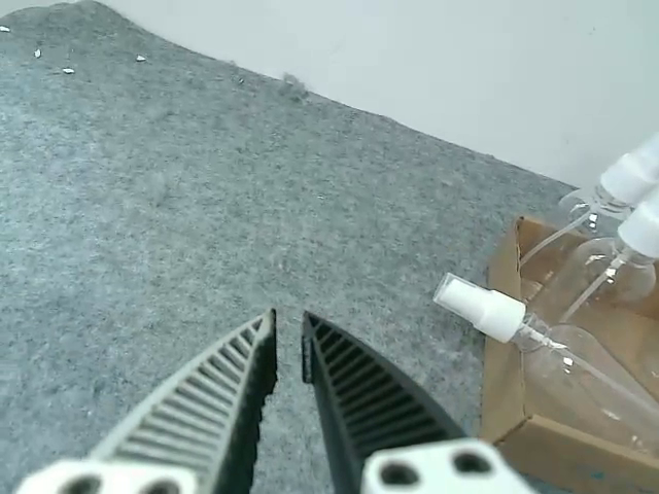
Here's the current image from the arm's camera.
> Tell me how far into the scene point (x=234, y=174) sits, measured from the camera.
44.0 centimetres
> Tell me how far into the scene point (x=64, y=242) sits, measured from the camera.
34.9 centimetres
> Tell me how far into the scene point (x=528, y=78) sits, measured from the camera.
49.4 centimetres
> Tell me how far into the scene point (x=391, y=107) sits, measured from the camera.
56.0 centimetres
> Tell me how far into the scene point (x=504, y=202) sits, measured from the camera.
50.3 centimetres
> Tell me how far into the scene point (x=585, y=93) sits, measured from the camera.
48.7 centimetres
